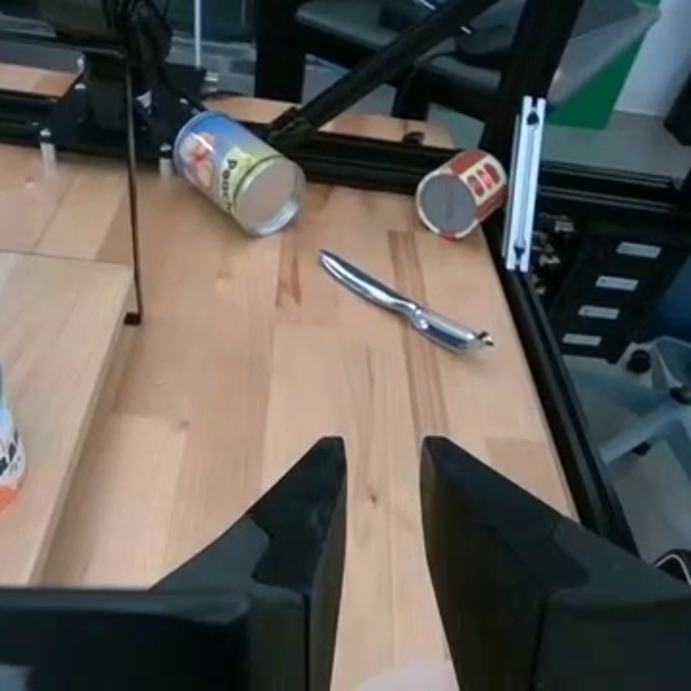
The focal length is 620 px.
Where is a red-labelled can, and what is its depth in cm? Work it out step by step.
Location: (463, 189)
Endpoints: (424, 224), (497, 162)
Size in pixels = sqrt((497 - 424)^2 + (224 - 162)^2) = 96 px
Real size: about 8.3 cm
Depth = focal length * real size / size in pixels = 620 * 8.3 / 96 = 53.6 cm
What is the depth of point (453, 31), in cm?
52.4
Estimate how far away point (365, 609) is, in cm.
31.0
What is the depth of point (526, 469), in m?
0.391
